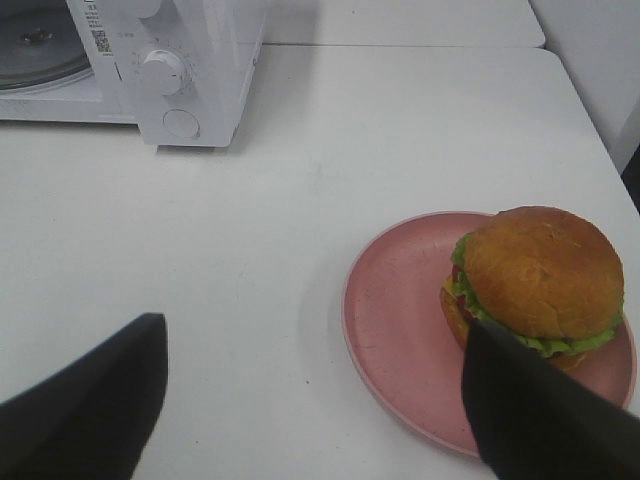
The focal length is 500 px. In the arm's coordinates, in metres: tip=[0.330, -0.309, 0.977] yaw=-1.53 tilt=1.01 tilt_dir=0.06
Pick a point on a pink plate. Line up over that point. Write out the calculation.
Pink plate: at (400, 331)
Spot straight below the gripper: below the picture
Offset right in the picture ~ 0.064 m
Offset up in the picture ~ 0.116 m
Picture right, in the arm's axes = (cos(yaw), sin(yaw)) = (cos(-1.53), sin(-1.53)) = (0.041, -0.999)
Picture up, in the arm's axes = (-sin(yaw), cos(yaw)) = (0.999, 0.041)
Move = offset right * picture right + offset up * picture up = 0.064 * (0.041, -0.999) + 0.116 * (0.999, 0.041) = (0.119, -0.059) m
New position = tip + move = (0.330, -0.309) + (0.119, -0.059) = (0.449, -0.368) m
Distance to move = sqrt(0.119**2 + (-0.059)**2) = 0.133 m
Lined up already (within 0.02 m)? 0.133 >= 0.02, so no
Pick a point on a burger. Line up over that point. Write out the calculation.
Burger: at (538, 276)
Spot straight below the gripper: below the picture
Offset right in the picture ~ 0.132 m
Offset up in the picture ~ 0.108 m
Picture right, in the arm's axes = (cos(yaw), sin(yaw)) = (cos(-1.53), sin(-1.53)) = (0.041, -0.999)
Picture up, in the arm's axes = (-sin(yaw), cos(yaw)) = (0.999, 0.041)
Move = offset right * picture right + offset up * picture up = 0.132 * (0.041, -0.999) + 0.108 * (0.999, 0.041) = (0.113, -0.127) m
New position = tip + move = (0.330, -0.309) + (0.113, -0.127) = (0.443, -0.436) m
Distance to move = sqrt(0.113**2 + (-0.127)**2) = 0.170 m
Lined up already (within 0.02 m)? 0.170 >= 0.02, so no
